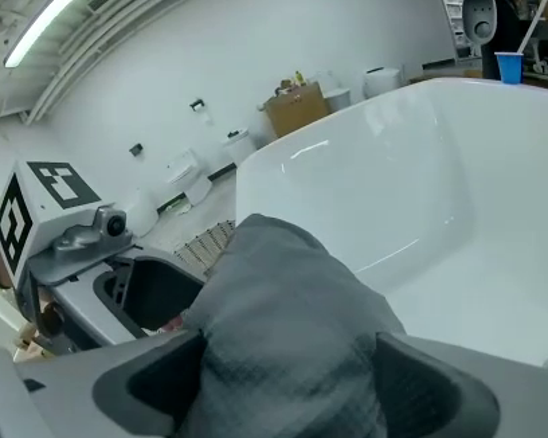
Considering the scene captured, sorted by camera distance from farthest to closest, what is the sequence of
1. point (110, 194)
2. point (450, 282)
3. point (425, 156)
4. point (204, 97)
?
point (110, 194)
point (204, 97)
point (425, 156)
point (450, 282)

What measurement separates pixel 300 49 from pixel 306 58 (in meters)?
0.154

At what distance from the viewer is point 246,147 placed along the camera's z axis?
2272mm

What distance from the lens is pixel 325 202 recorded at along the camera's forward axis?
20.82 inches

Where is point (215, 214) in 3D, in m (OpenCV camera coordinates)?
(-0.560, -0.048, 1.915)

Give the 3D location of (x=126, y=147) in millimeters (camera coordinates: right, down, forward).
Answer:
(-2165, -1089, 2590)

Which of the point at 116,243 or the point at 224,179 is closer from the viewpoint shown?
the point at 116,243

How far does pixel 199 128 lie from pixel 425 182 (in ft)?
9.380

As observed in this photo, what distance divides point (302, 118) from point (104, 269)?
7.489 ft

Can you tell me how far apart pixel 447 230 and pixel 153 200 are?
352.1 cm

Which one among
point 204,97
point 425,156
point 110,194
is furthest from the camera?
point 110,194

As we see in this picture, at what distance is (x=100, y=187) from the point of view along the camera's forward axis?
274.1 cm

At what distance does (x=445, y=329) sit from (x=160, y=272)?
1.974 feet

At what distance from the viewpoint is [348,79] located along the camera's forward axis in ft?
8.285

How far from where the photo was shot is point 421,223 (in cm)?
53.5

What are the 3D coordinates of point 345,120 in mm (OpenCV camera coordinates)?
(191, -270, 506)

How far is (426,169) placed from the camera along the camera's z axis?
0.512 m

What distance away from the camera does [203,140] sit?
9.029 ft

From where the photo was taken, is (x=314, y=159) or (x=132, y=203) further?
(x=132, y=203)

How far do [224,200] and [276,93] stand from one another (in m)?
1.491

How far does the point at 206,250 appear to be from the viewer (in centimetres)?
67.4

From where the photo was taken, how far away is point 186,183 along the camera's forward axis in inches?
93.18

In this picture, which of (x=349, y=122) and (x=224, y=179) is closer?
(x=349, y=122)
